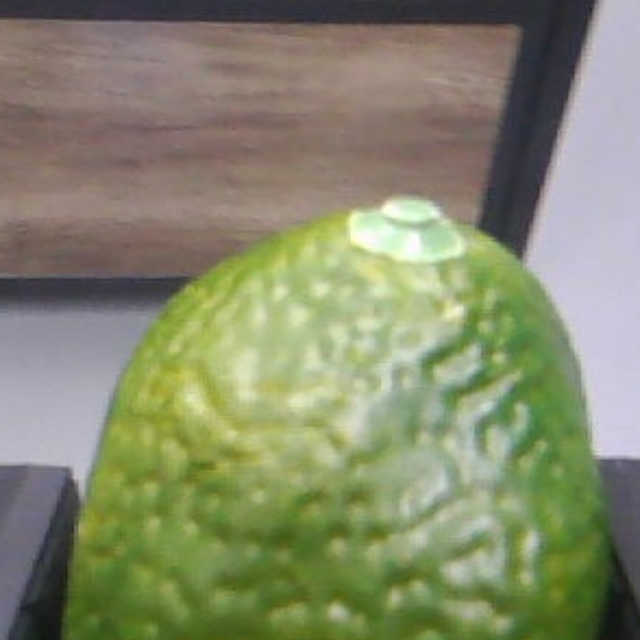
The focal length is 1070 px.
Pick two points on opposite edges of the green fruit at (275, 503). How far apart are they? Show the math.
Physical size ≈ 5.3 cm
Edges: (88, 503), (601, 503)
Size in pixels = 601 − 88 = 513 px
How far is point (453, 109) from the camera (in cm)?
118.3
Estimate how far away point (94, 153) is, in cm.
121.6
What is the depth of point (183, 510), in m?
0.10
